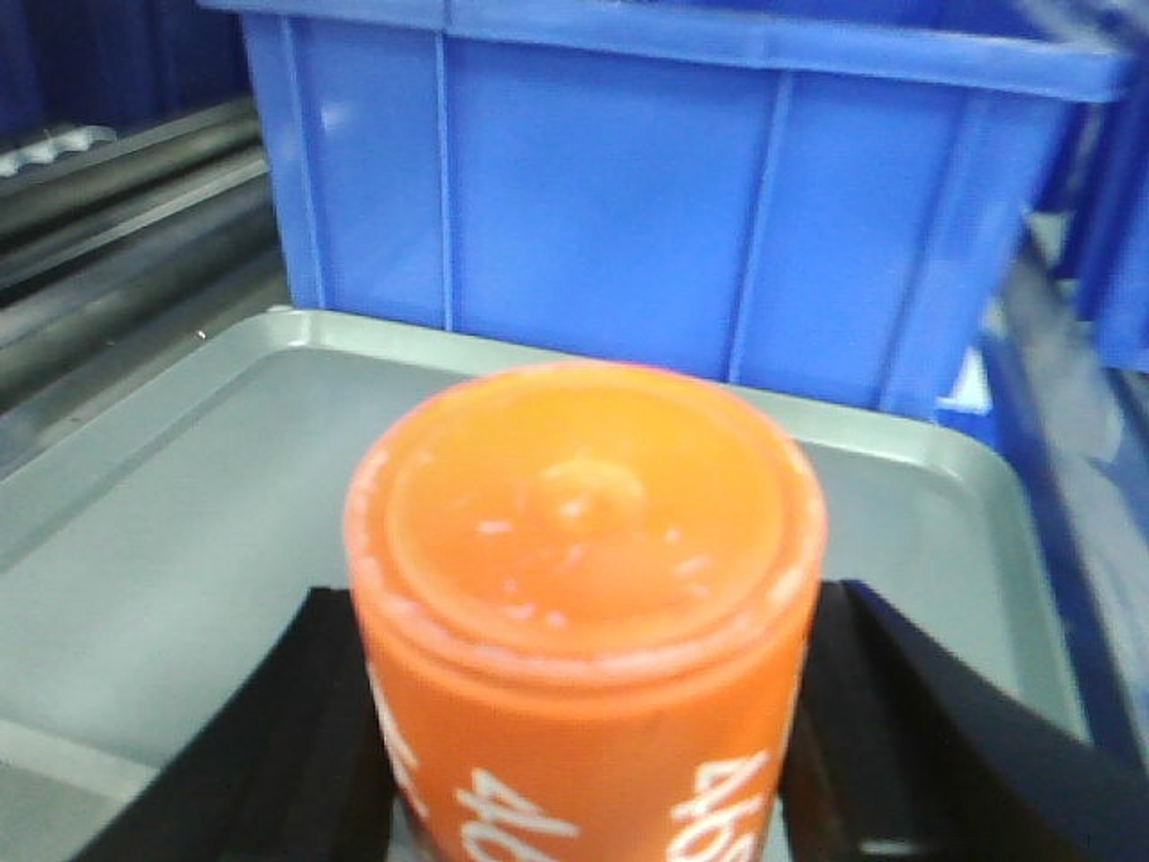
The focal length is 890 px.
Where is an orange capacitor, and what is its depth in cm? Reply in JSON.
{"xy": [584, 593], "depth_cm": 7.4}
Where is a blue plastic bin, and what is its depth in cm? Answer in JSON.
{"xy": [683, 198], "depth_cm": 37.8}
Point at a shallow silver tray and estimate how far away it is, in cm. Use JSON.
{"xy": [198, 467], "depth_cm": 35.1}
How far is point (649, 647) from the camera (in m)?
0.071
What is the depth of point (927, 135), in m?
0.338
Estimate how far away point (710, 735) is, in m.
0.075
